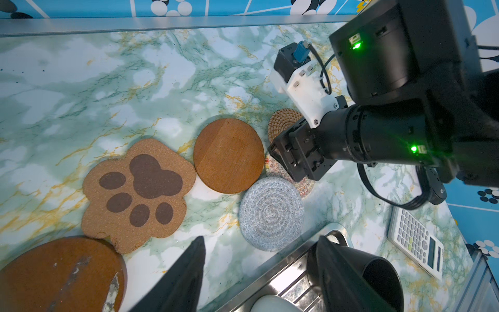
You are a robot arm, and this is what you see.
Q: Tool tip moves 3 inches along its heading. Still short of the scuffed brown disc near x=229, y=157 afterwards?
A: Yes.
Q: Does the scuffed brown disc near x=229, y=157 sit on the left-hand side of the gripper in this picture?
A: Yes.
Q: How far does the hand need to go straight ahead to be even with the grey coaster near x=271, y=208 (inches)? Just the number.
A: 6.0
